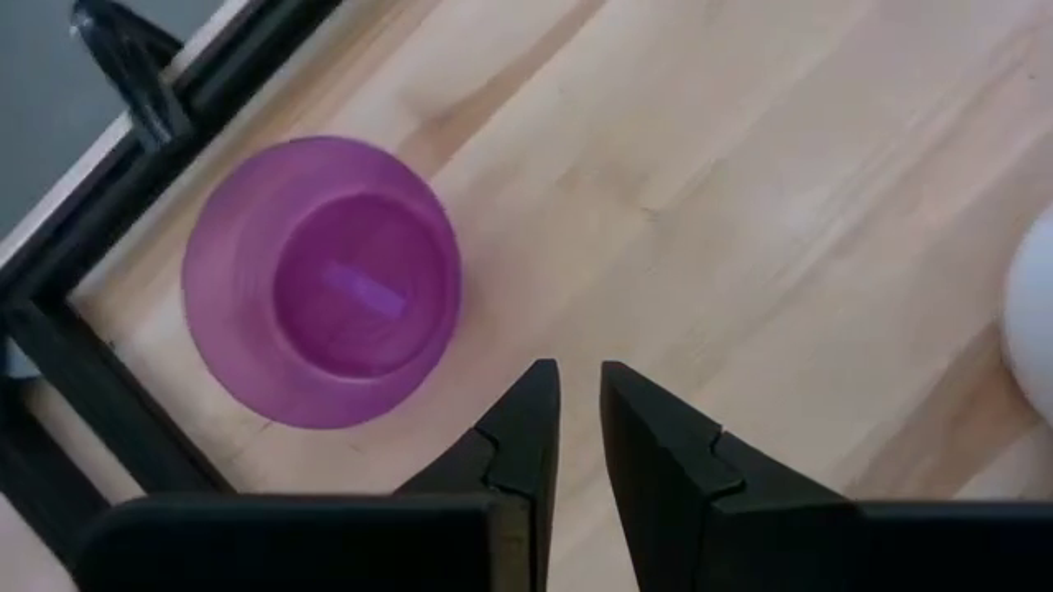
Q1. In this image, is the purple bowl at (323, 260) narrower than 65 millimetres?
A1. no

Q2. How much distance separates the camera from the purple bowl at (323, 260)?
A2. around 10.8 inches

